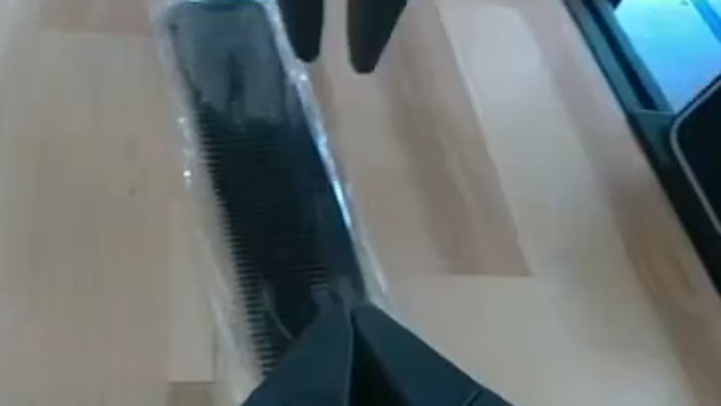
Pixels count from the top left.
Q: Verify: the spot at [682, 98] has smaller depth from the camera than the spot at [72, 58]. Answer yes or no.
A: no
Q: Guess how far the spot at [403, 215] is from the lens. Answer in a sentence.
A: In camera coordinates, the spot at [403, 215] has a depth of 163 mm.
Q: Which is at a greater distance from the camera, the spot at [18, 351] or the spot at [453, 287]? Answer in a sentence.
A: In this photo, of the spot at [18, 351] and the spot at [453, 287], the more distant one is the spot at [453, 287].
